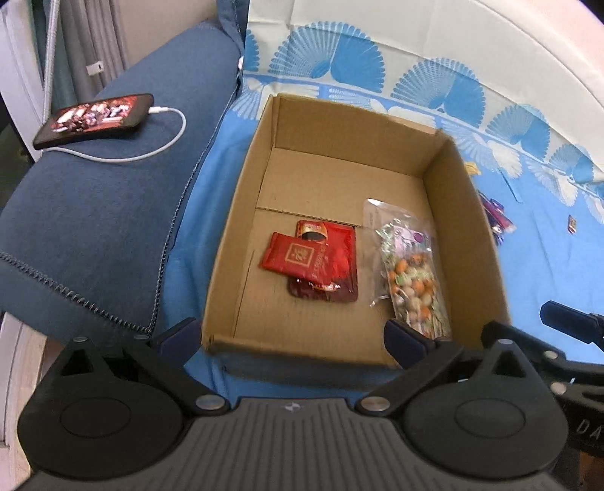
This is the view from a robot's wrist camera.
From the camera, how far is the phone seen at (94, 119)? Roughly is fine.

23 centimeters

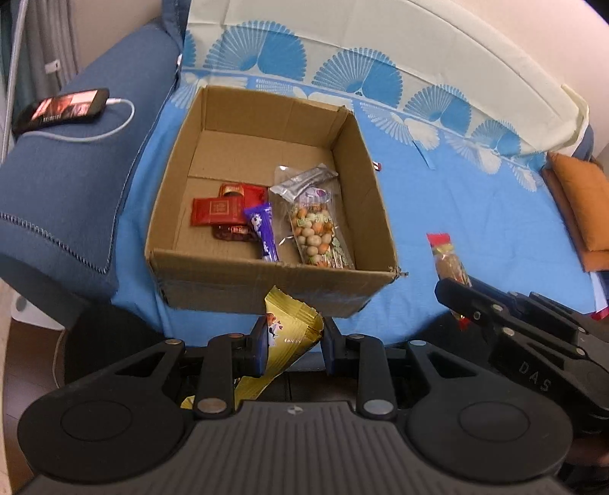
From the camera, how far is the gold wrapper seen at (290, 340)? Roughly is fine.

13 centimeters

